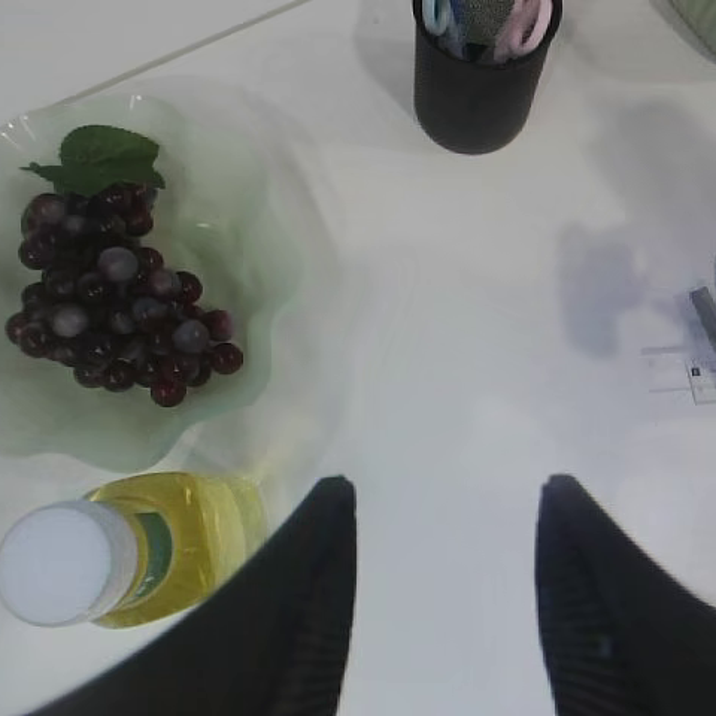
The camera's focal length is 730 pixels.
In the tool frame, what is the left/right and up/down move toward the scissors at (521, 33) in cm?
Right by 4.3 centimeters, up by 8.1 centimeters
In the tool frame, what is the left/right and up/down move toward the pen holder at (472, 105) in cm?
Right by 1.8 centimeters, up by 4.2 centimeters
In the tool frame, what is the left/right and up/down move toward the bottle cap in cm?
Left by 12.3 centimeters, down by 8.4 centimeters
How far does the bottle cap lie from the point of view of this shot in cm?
24.1 centimeters
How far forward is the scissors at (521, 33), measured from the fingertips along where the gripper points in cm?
33.5 centimeters
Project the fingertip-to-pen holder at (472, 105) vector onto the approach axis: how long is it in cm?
35.9 centimeters
